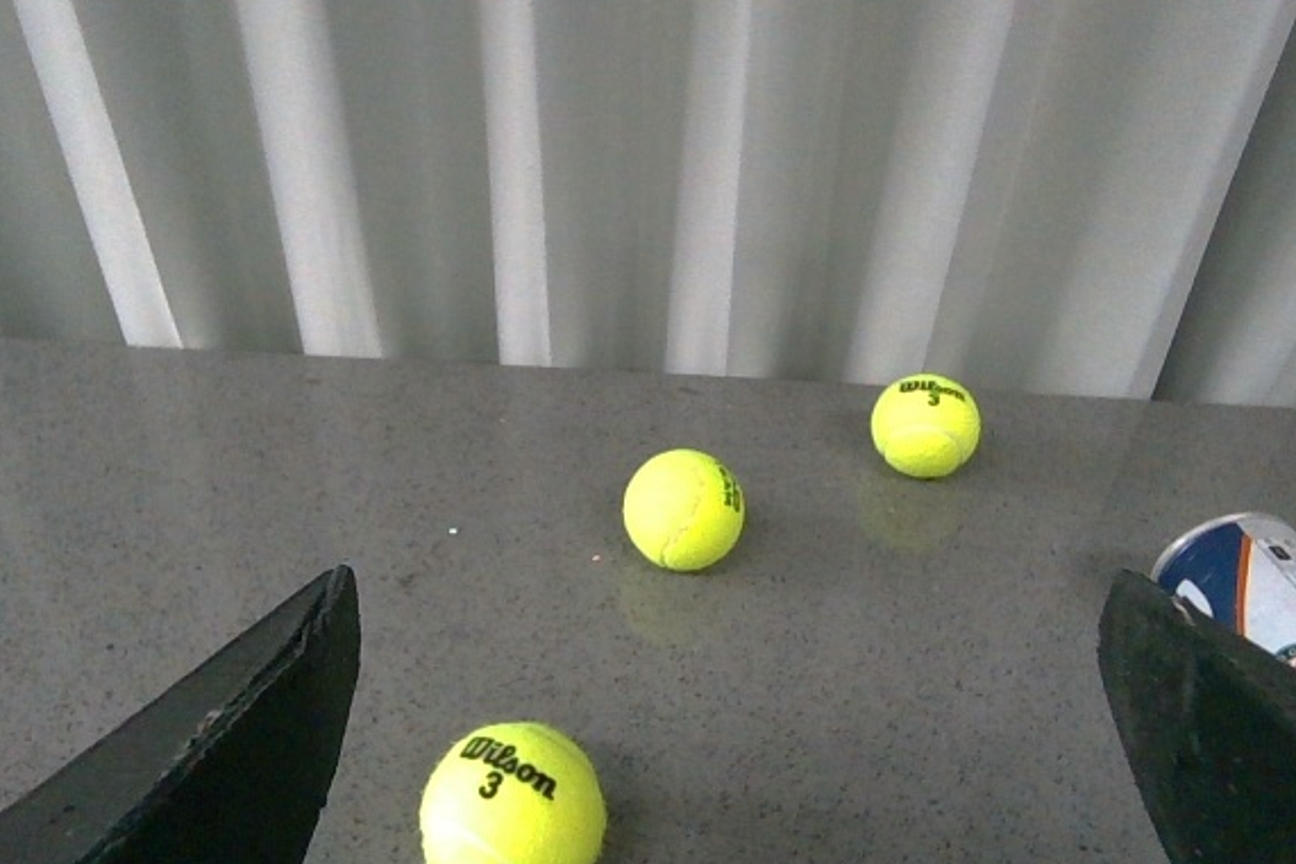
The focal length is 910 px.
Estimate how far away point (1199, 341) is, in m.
0.701
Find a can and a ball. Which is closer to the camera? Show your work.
Can: pixel (1242, 568), depth: about 34.5 cm
Ball: pixel (511, 812), depth: about 30.8 cm
Depths: 30.8 < 34.5
Answer: ball
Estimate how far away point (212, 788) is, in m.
0.071
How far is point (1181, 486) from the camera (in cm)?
61.8
